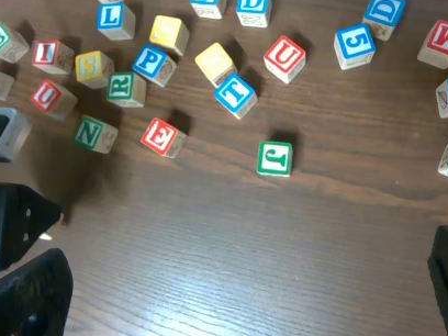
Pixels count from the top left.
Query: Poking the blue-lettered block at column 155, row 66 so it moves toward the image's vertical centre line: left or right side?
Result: left
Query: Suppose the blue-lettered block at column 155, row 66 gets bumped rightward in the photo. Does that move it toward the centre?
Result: yes
